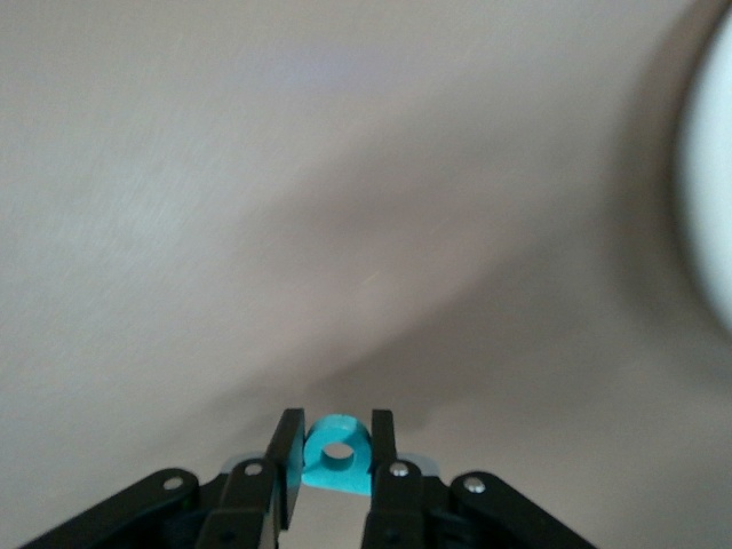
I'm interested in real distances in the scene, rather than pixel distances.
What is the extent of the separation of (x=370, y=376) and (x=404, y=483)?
7.8 cm

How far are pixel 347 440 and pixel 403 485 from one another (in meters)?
0.042

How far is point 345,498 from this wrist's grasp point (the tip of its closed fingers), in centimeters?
5.3

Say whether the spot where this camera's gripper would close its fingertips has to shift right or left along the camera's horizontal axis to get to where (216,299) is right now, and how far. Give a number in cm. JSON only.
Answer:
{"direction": "left", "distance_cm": 5.1}

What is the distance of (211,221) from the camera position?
174 mm

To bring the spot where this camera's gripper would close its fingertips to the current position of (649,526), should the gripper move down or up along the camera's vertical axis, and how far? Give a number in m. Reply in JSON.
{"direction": "down", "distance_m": 0.062}

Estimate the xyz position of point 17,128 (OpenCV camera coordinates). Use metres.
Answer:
(-0.131, -0.055, 0.164)

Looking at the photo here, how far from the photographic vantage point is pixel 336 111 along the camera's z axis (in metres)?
0.170

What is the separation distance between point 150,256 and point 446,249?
0.119 meters

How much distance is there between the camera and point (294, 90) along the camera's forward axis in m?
0.168

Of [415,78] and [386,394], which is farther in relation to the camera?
[386,394]

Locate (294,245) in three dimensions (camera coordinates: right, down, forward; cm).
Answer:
(-3.0, -1.2, 17.8)

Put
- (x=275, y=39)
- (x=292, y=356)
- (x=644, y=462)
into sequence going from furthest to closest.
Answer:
(x=644, y=462) → (x=292, y=356) → (x=275, y=39)

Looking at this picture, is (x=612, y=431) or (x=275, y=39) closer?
(x=275, y=39)

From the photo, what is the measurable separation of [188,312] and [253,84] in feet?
0.306

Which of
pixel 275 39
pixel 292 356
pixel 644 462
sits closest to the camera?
pixel 275 39

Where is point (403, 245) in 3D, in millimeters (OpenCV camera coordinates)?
(14, -13, 181)

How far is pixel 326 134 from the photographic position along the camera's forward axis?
171mm

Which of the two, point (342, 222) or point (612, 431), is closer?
point (342, 222)

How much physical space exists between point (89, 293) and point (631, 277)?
0.225 metres

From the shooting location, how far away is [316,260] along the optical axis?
0.588 ft

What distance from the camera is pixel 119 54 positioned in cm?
16.2

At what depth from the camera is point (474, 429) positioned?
0.197m

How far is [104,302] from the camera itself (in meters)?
0.177

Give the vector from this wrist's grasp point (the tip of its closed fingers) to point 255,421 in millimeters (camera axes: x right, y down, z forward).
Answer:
(-38, 3, 26)

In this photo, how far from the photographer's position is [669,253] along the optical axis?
187 mm

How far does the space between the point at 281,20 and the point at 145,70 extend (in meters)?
0.054
